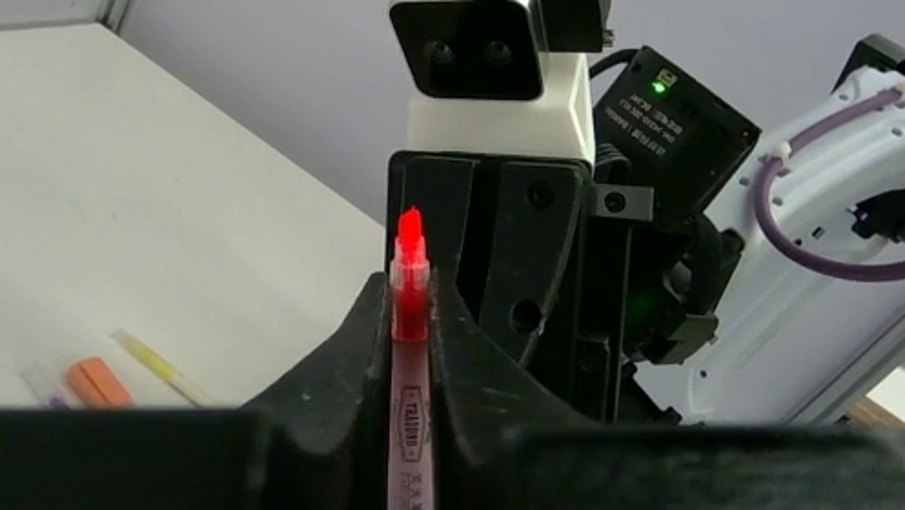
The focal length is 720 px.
Operator: Sideways, where's the yellow pen near 162,368 compared to the fingertips? Measure in inches.
Robot: 7.1 in to the left.
Operator: how far left or right do the fingers have to go to be in line with the orange cap near 101,383
Measure in inches.
Robot: 8.0 in to the left.
Operator: Report the distance the yellow pen near 162,368 lies ahead of the fingertips along the gripper's heading. Measure in inches.
Robot: 6.0 in.
